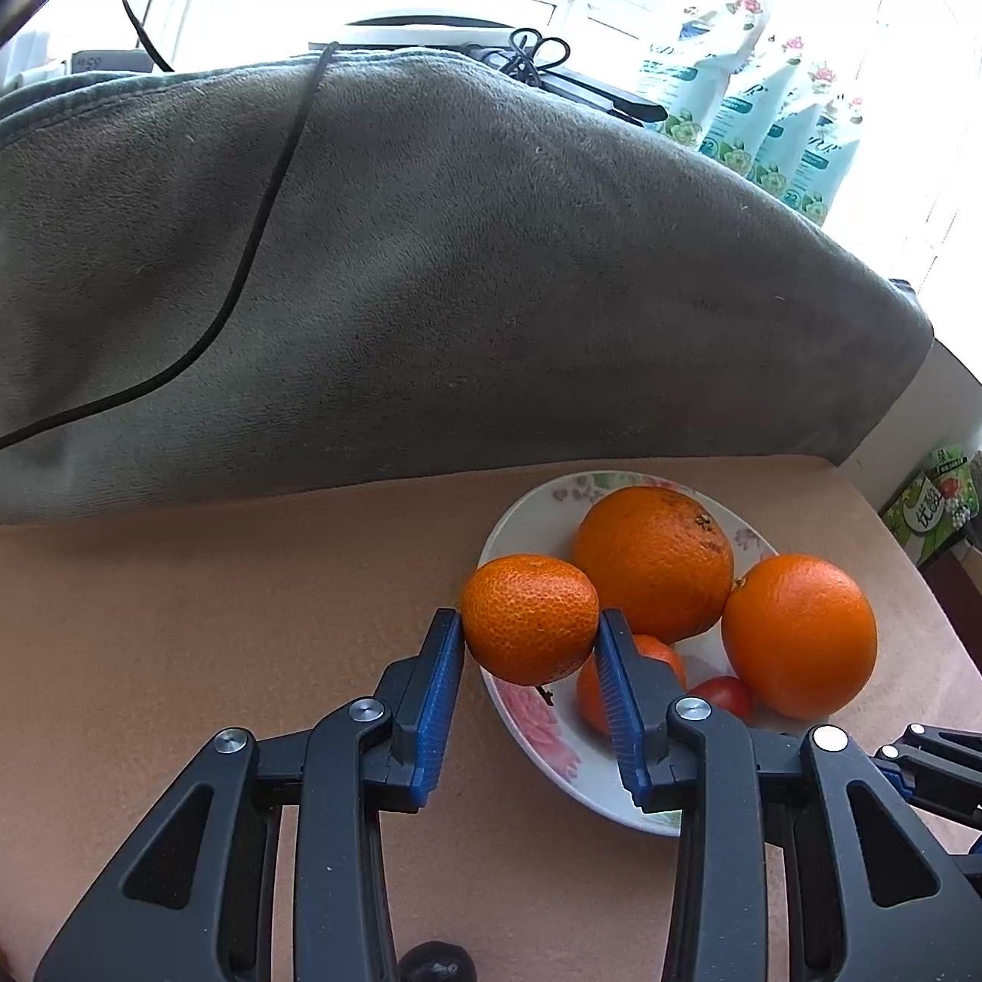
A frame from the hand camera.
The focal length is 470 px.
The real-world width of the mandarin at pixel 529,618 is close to 3.5 centimeters.
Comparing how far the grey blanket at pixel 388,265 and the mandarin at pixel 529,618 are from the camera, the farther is the grey blanket.
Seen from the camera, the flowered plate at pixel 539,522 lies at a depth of 20.7 centimeters.
